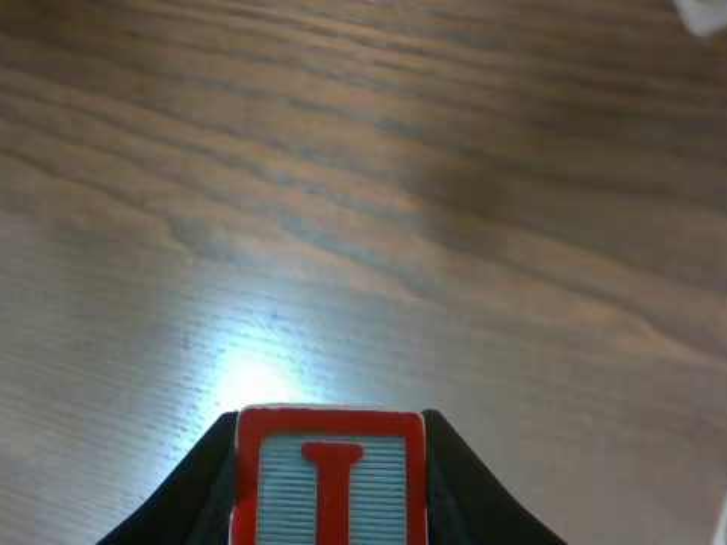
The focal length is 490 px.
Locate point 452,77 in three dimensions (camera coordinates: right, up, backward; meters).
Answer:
(0.030, 0.066, -0.170)

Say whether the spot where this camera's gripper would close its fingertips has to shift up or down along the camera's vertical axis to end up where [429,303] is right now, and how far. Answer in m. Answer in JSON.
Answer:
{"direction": "up", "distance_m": 0.023}

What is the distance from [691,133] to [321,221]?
0.125 meters

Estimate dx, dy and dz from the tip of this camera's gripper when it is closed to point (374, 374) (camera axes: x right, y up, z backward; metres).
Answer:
(0.012, -0.004, -0.092)

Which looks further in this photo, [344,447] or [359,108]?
[359,108]

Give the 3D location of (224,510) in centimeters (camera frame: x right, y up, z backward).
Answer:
(-2.1, -3.6, -7.2)

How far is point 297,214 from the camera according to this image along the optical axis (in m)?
0.181

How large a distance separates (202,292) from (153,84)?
81mm

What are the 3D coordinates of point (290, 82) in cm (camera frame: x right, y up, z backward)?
(-2.7, 6.8, -17.4)

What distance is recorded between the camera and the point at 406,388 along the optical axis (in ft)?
0.613

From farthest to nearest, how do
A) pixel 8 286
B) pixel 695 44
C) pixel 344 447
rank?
pixel 8 286
pixel 695 44
pixel 344 447

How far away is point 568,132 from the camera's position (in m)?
0.170

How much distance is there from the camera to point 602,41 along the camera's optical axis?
0.541 ft

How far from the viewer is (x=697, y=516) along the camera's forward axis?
18.5cm

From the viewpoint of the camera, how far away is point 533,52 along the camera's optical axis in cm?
16.7

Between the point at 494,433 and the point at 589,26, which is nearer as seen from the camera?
the point at 589,26

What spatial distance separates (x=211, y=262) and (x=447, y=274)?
8.9 centimetres

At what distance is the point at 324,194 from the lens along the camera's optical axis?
179 millimetres

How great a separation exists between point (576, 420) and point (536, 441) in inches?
0.62

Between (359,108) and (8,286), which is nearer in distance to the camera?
(359,108)

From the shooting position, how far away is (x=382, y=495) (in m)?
0.076

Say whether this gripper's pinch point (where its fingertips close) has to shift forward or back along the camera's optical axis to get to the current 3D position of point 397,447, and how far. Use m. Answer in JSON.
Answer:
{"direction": "back", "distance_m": 0.017}

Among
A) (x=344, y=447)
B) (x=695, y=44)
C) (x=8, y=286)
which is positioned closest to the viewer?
(x=344, y=447)

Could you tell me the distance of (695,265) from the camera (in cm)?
17.3

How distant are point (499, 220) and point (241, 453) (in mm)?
129

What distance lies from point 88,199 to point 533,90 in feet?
0.557

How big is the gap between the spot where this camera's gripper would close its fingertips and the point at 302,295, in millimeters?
95
